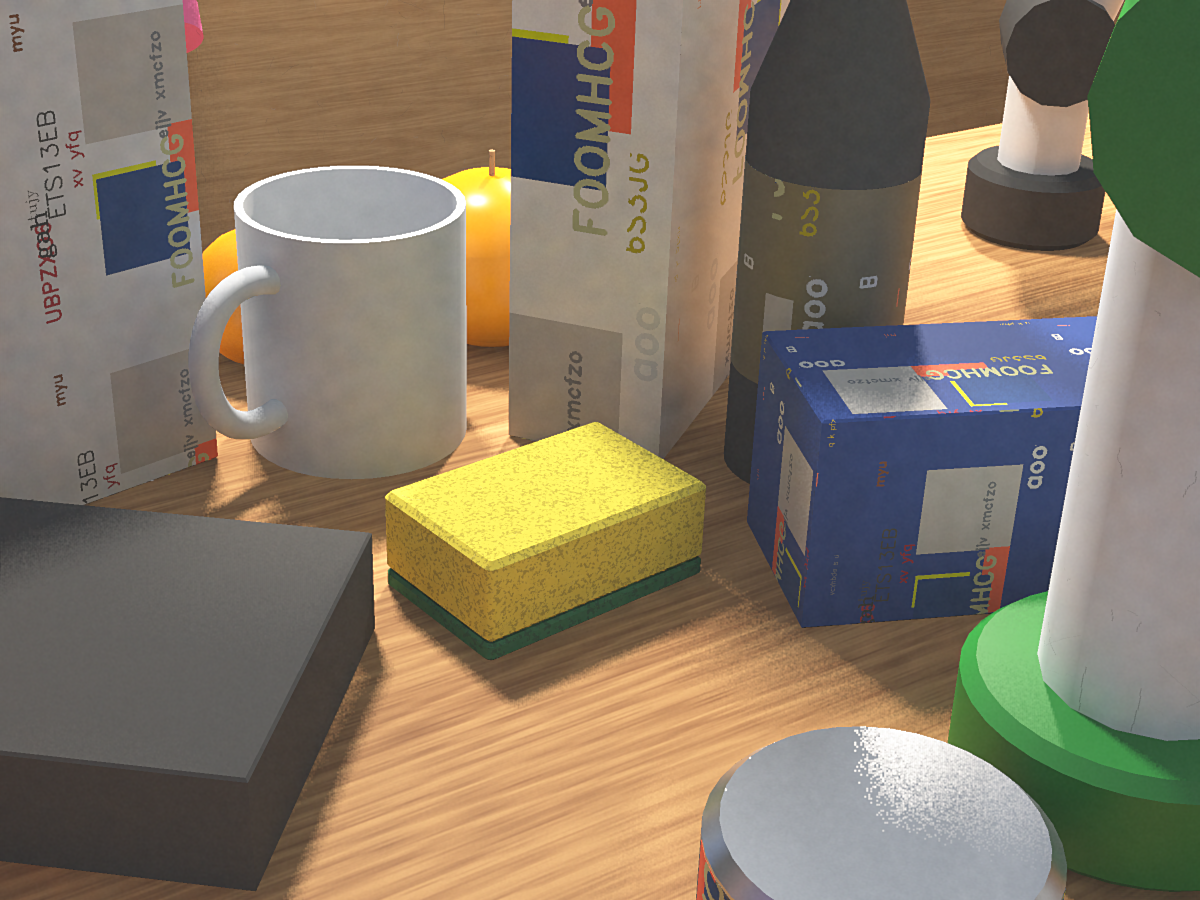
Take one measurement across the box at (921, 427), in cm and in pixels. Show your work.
Actual size ~ 9.7 cm
Endpoints: (917, 324), (930, 617)
Apparent size = sqrt((930 - 917)**2 + (617 - 324)**2) = 293 px
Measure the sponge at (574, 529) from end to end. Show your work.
Actual size ~ 10.3 cm
Endpoints: (397, 590), (705, 485)
Apparent size = sqrt((705 - 397)**2 + (590 - 485)**2) = 325 px
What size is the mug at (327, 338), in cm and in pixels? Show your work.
Actual size ~ 11.8 cm
Endpoints: (327, 167), (327, 477)
Apparent size = 477 - 167 = 310 px
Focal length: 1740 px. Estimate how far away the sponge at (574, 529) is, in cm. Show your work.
Depth = focal length * actual size / apparent size = 1740 * 10.3 / 325 = 55.1 cm
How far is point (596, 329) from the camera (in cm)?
62.1
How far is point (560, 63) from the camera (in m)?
0.582
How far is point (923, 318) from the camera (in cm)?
76.9
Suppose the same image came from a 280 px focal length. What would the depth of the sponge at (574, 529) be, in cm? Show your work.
Depth = focal length * actual size / apparent size = 280 * 10.3 / 325 = 8.9 cm
